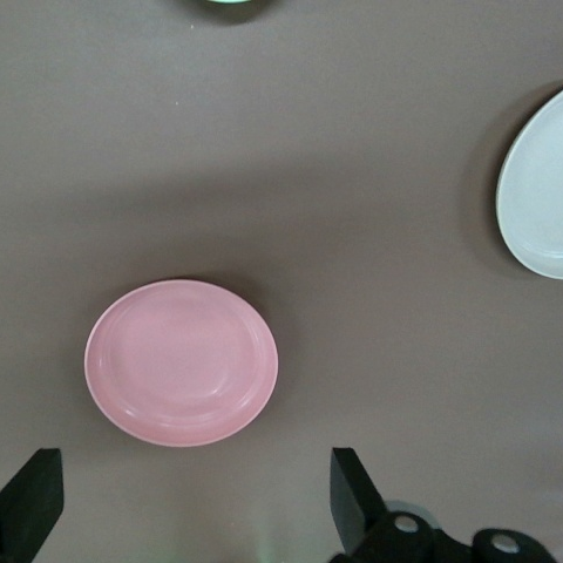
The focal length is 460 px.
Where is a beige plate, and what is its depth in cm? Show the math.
Position in the image: (556, 181)
Edges: (546, 102), (546, 277)
Size in the image = 277 - 102 = 175 px
Actual size ≈ 17.3 cm
Distance = focal length · actual size / size in the image = 460 · 17.3 / 175 = 45.5 cm
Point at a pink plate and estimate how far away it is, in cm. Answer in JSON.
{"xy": [181, 361], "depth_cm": 49.0}
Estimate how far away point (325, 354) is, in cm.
50.0
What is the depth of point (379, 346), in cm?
50.0
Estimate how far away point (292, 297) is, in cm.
47.2
